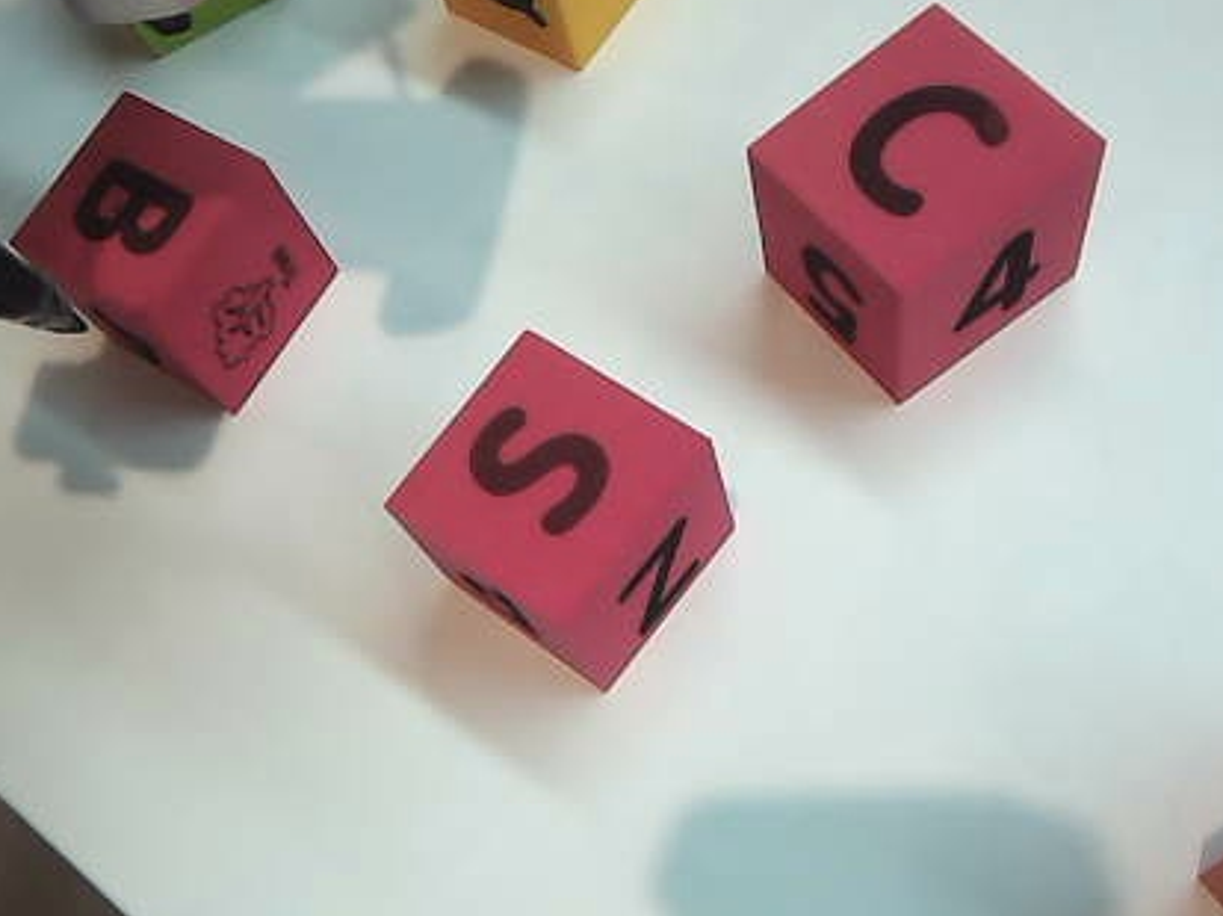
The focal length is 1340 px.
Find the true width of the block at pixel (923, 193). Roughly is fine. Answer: approx. 7 cm
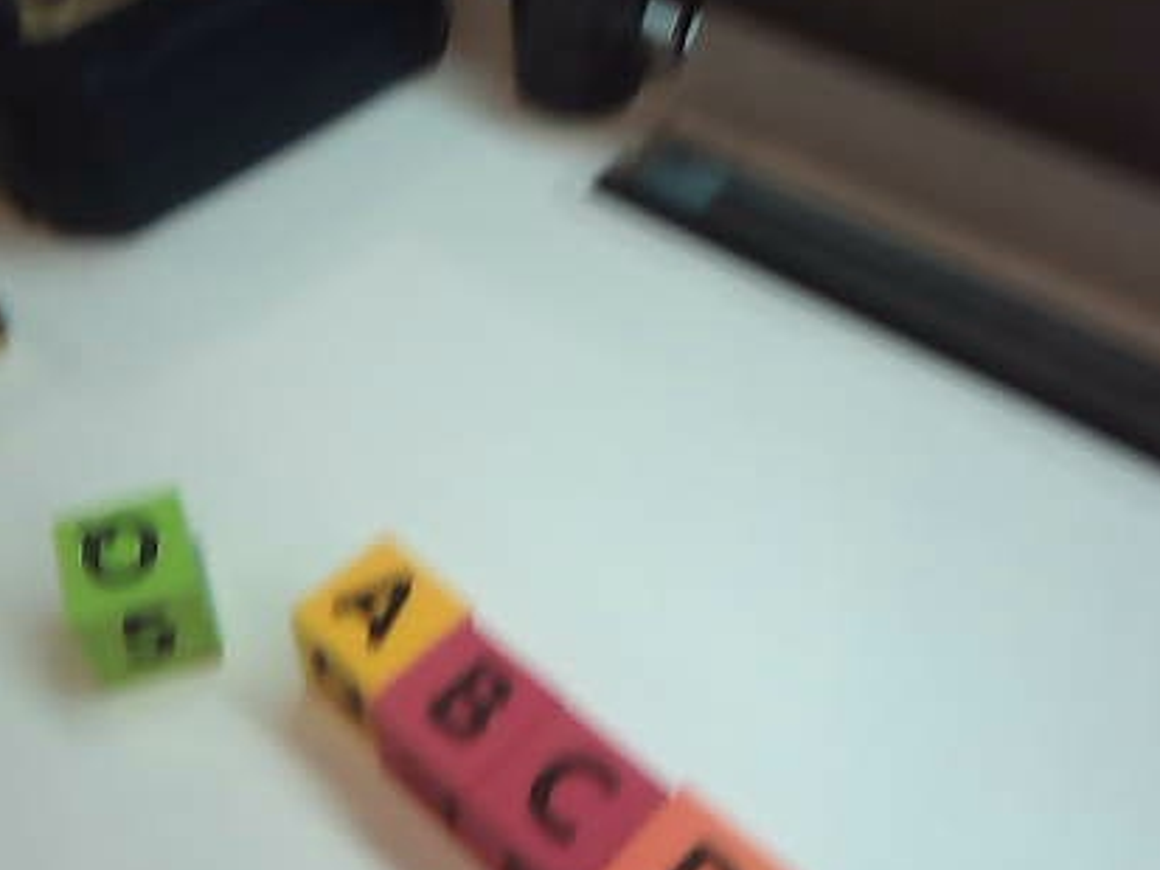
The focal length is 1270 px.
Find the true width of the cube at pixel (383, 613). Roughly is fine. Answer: approx. 6 cm
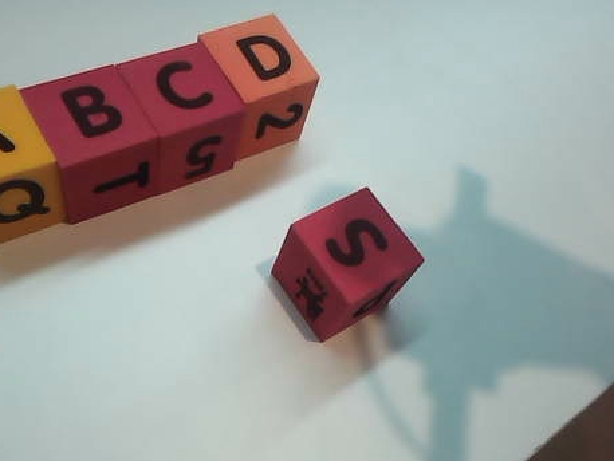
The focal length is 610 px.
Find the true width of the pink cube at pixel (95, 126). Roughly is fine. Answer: approx. 5 cm
